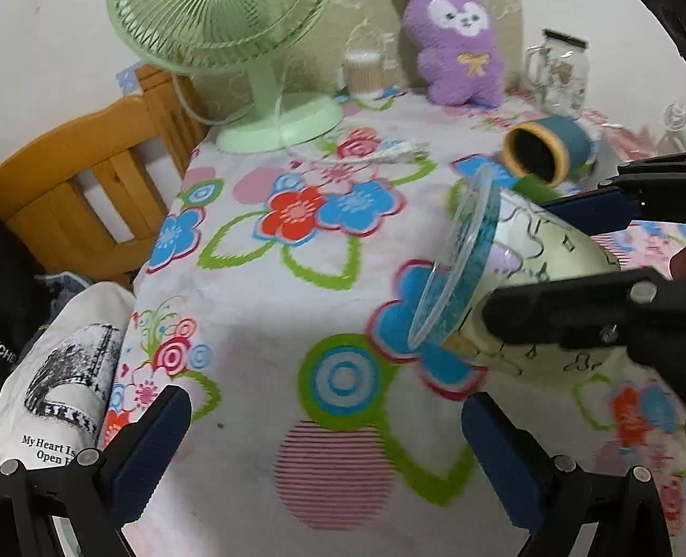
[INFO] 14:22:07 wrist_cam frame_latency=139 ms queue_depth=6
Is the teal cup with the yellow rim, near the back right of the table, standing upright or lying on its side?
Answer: Lying on its side
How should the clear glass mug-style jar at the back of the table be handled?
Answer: Hold it firmly by its handle or body and set it down gently, as glass can break.
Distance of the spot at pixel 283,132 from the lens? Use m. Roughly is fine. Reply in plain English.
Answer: The camera is 0.36 meters from the spot at pixel 283,132.
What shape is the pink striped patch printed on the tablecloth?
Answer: The pink striped patch is a circle.
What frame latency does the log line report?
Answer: The log line reports a frame latency of 139 ms.
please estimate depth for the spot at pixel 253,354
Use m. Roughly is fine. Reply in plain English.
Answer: Approximately 0.19 meters.
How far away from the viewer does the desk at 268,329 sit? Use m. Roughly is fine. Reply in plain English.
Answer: I'd estimate 0.20 meters.
